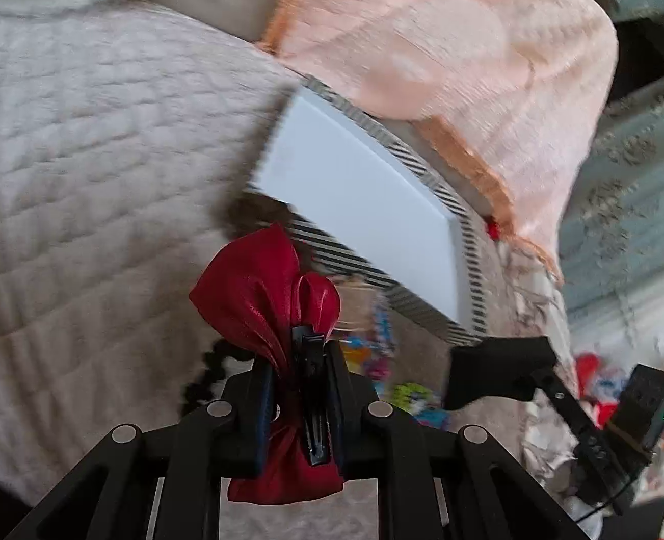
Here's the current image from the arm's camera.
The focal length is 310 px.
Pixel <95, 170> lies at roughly 17 centimetres from the camera.
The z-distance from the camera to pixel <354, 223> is 32 centimetres.
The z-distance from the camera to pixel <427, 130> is 49 centimetres.
